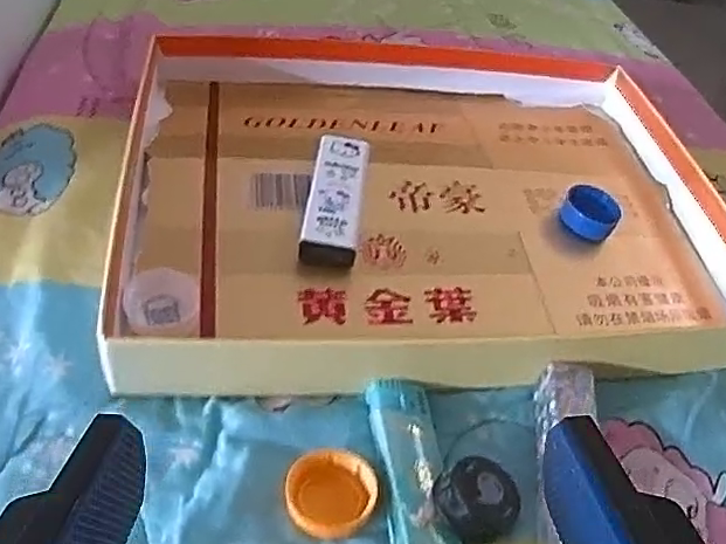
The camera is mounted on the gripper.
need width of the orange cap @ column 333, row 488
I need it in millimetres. roughly 32 millimetres
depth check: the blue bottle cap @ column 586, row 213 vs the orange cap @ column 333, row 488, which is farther The blue bottle cap is further away.
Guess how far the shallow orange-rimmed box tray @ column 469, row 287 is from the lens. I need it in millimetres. I'd estimate 321 millimetres.
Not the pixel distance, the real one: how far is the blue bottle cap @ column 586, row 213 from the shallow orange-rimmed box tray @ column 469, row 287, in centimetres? That's roughly 9.2 centimetres.
